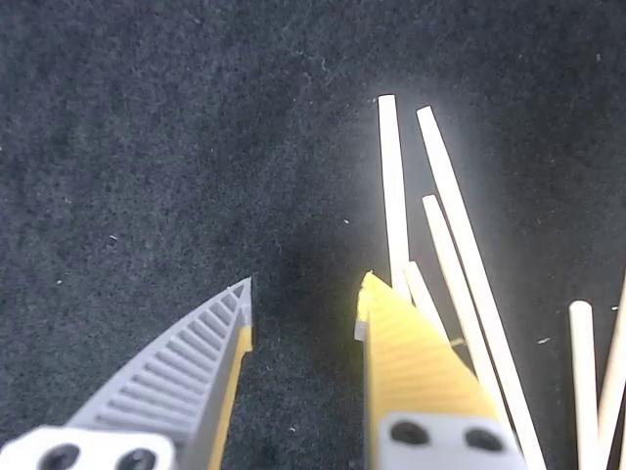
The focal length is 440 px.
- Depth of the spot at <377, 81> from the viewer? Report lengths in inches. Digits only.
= 5.1
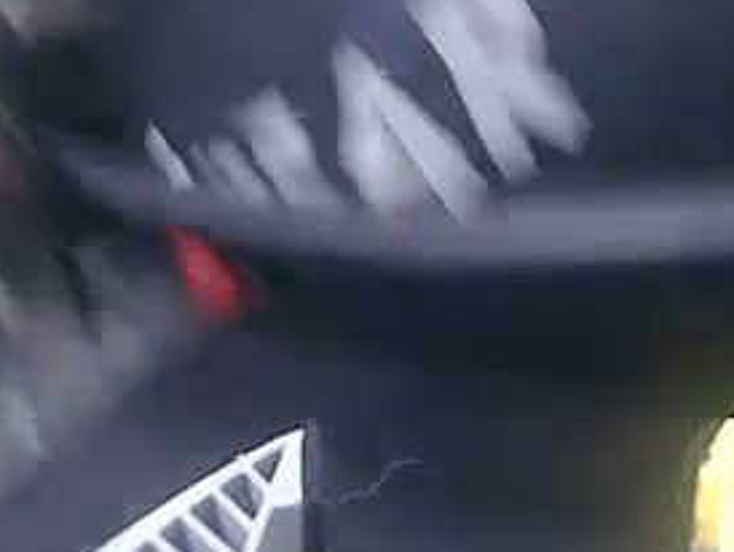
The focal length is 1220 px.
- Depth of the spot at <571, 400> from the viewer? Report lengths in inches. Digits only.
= 20.6
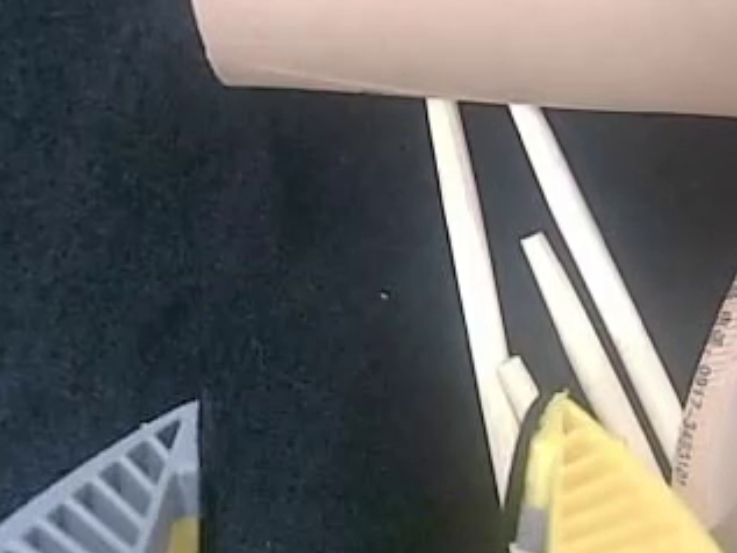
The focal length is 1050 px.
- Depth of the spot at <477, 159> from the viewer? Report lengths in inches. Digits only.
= 6.7
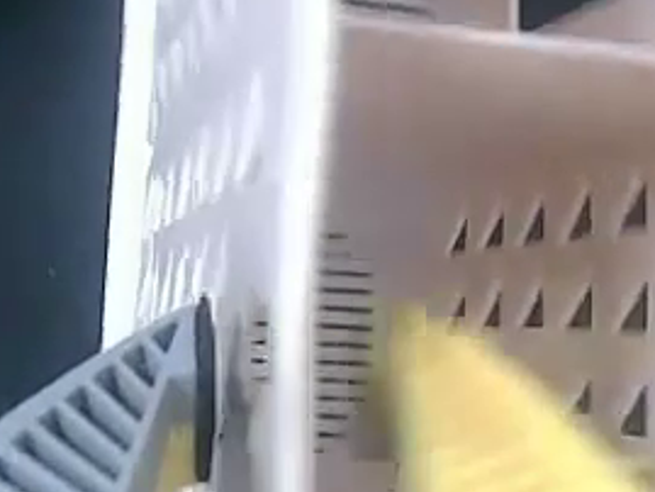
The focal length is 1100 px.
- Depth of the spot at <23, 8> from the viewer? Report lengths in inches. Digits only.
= 10.7
